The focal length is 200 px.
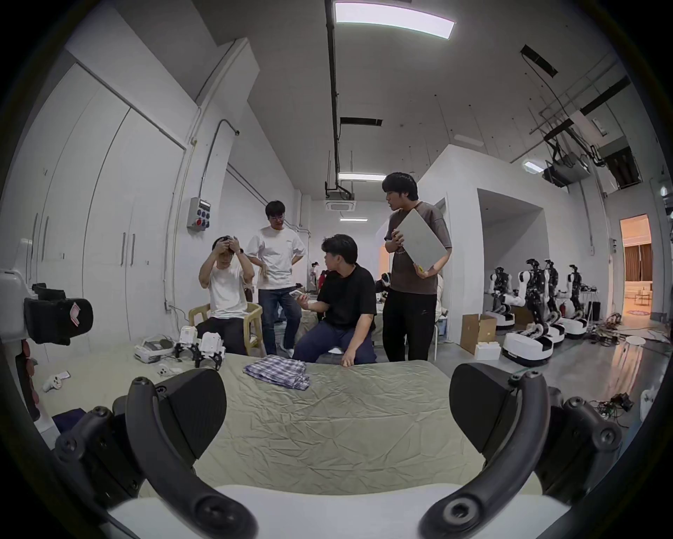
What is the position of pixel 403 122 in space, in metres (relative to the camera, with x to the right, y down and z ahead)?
(1.957, -4.289, 4.541)

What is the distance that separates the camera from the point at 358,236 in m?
9.332

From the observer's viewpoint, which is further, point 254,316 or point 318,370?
point 254,316

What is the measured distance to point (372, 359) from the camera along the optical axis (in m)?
1.145

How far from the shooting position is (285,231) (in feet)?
6.695

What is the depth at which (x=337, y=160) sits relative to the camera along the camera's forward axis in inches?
174.85

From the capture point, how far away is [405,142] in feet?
18.167

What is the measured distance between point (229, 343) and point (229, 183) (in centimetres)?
391.4

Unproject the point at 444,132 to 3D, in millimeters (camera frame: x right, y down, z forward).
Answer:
(3339, -4251, 4604)

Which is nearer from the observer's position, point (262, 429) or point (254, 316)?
point (262, 429)

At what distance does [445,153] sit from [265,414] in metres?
3.817

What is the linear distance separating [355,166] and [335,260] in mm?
7416

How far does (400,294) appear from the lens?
1.386m

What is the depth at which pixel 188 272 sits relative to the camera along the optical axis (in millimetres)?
1953

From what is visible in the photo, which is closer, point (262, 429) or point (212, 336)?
point (262, 429)

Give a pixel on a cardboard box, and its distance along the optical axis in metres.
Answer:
(477, 332), 1.966 metres

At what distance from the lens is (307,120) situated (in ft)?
15.240

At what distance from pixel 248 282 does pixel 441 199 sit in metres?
3.203
